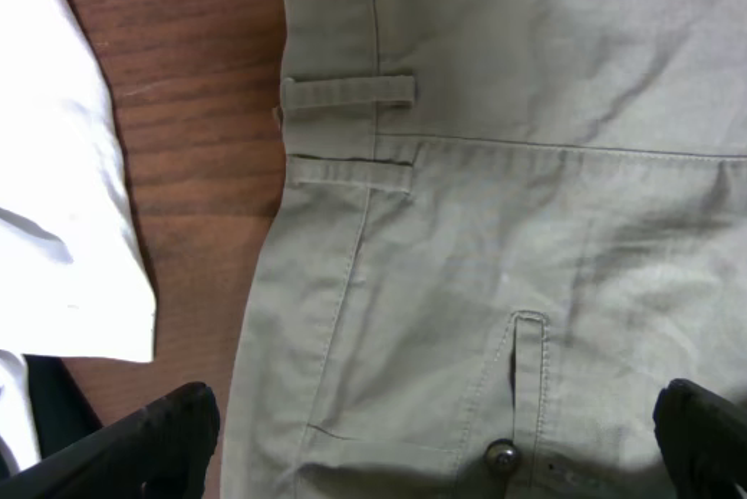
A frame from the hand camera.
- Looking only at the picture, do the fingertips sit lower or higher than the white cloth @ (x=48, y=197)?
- lower
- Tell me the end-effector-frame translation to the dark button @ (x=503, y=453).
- right by 30 mm, down by 106 mm, forward by 76 mm
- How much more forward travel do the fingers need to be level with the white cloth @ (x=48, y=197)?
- 99 mm
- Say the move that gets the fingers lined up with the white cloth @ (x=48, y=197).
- left by 153 mm, up by 8 mm
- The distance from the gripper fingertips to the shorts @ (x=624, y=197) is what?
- 145 mm
